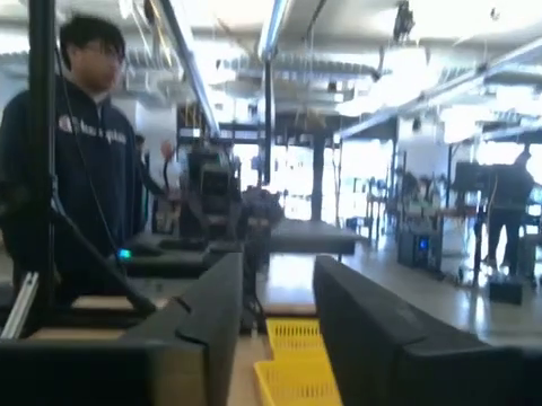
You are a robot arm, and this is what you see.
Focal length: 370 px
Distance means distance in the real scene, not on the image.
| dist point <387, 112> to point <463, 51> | 1.034m |
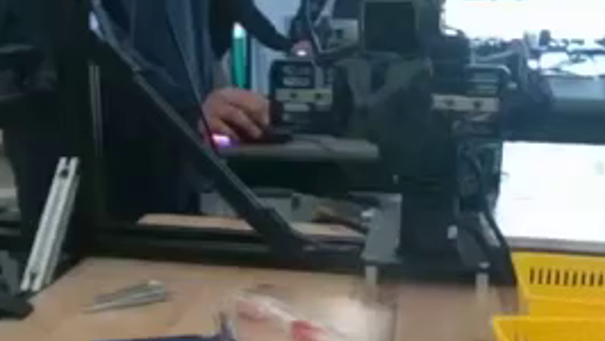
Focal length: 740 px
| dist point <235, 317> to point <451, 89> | 0.258m |
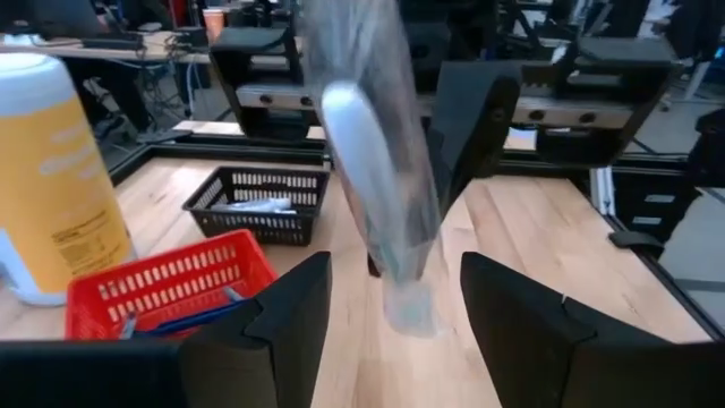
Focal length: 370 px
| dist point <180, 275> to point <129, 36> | 2.238m |
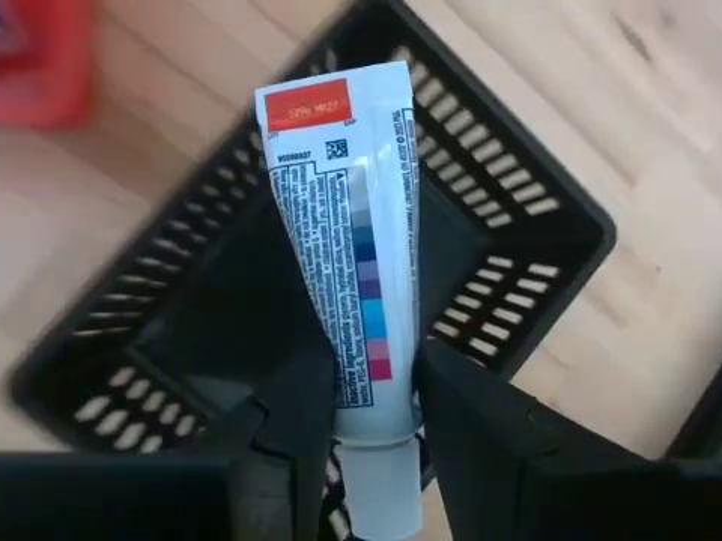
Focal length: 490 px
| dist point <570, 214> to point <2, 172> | 0.199m |
